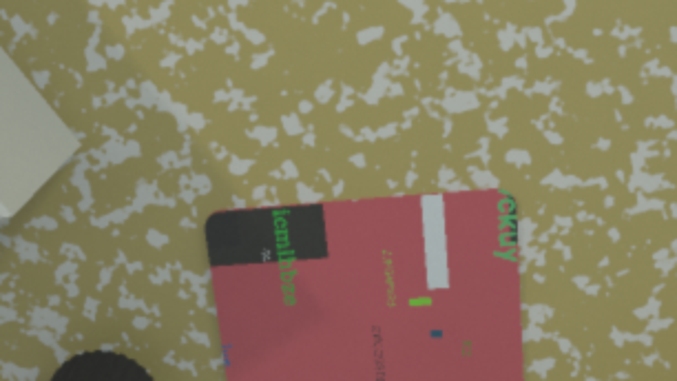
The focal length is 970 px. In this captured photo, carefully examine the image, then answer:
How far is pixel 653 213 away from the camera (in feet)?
0.549

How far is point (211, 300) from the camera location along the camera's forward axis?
0.176m

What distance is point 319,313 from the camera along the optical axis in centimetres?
17.5

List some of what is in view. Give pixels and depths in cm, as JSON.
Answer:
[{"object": "card", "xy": [377, 375], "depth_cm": 17.9}]

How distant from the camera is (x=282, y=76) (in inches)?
6.35

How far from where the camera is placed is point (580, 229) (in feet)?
0.553

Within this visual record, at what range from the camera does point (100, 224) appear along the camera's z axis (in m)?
0.171
